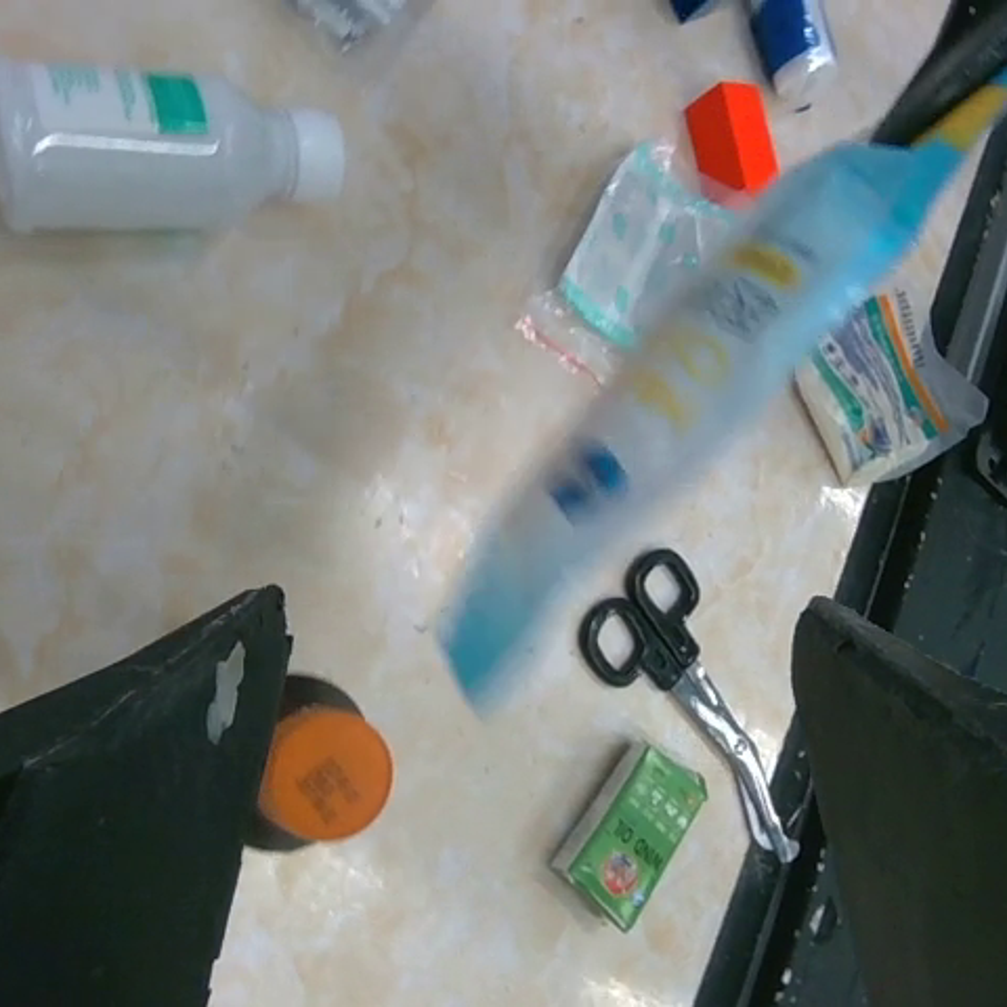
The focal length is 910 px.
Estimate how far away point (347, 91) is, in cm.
33.7
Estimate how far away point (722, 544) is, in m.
0.401
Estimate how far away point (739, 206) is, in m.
0.409
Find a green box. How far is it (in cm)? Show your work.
Position in the image: (624, 840)
Endpoints: (589, 899), (675, 763)
Span in pixels = √((675 - 589)² + (899 - 763)²) = 161 px
Real span ≈ 5.9 cm
Depth = focal length · real span / span in pixels = 910 · 5.9 / 161 = 33.3 cm
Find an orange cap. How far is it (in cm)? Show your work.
Position in the image: (328, 775)
Endpoints: (311, 840), (346, 711)
Span in pixels = √((346 - 311)² + (840 - 711)²) = 134 px
Real span ≈ 2.9 cm
Depth = focal length · real span / span in pixels = 910 · 2.9 / 134 = 19.7 cm
